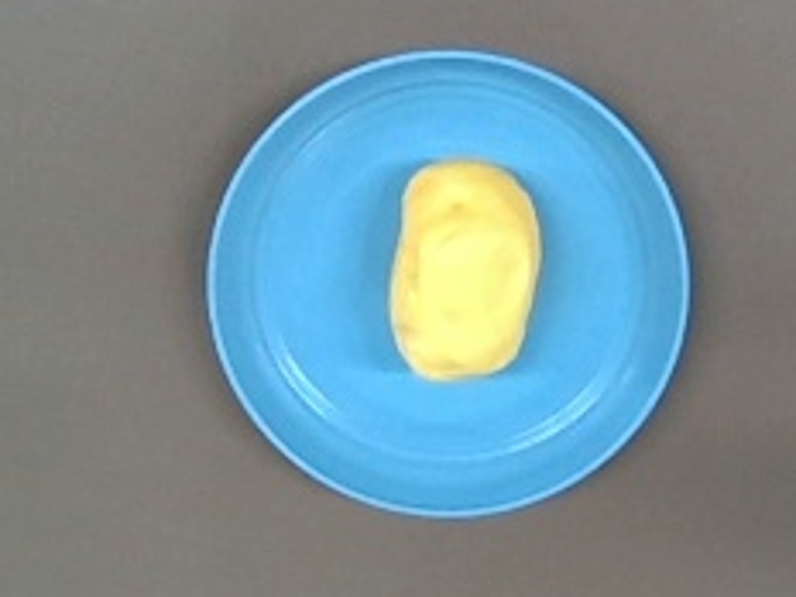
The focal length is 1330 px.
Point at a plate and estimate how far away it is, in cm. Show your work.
Location: (303, 241)
Endpoints: (211, 284), (687, 284)
Span in pixels = 687 - 211 = 476 px
Real span ≈ 19.8 cm
Distance from the camera = focal length · real span / span in pixels = 1330 · 19.8 / 476 = 55.3 cm
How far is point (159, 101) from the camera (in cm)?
55.2
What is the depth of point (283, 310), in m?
0.562
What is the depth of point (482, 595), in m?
0.595
